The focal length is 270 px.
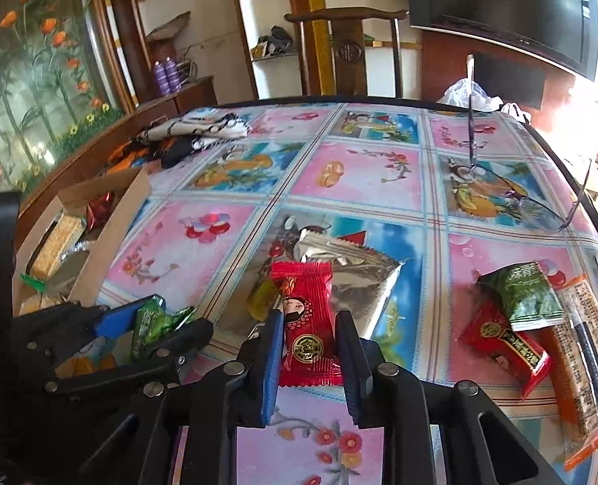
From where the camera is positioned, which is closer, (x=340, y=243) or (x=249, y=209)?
(x=340, y=243)

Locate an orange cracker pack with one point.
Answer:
[585,360]

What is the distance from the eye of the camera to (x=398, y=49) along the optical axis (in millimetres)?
734

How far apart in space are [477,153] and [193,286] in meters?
0.358

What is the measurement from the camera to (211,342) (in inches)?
6.17

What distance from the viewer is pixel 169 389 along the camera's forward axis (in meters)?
0.072

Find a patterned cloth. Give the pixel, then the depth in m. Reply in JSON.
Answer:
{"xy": [189, 131], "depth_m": 0.368}

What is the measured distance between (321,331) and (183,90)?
1.571 metres

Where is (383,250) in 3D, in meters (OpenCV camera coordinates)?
(0.063, 0.006, 0.192)

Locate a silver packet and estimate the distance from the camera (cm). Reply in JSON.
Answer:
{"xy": [354, 261], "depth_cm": 15.5}

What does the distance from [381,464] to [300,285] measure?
10.5cm

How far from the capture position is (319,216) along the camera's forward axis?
9.01 inches

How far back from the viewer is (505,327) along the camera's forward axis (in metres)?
0.116

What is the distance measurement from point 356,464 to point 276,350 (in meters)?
0.079

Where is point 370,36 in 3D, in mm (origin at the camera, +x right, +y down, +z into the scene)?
(367, -1095, 1062)

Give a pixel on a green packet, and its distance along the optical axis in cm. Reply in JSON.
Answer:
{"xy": [151, 323], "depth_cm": 13.7}

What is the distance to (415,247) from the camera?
190 mm

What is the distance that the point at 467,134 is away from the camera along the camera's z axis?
1.039ft

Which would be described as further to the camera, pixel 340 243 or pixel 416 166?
pixel 416 166

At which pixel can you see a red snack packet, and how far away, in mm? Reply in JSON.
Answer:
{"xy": [306, 330], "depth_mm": 118}

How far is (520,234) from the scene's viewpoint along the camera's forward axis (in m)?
0.175

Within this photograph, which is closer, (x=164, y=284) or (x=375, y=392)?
(x=375, y=392)
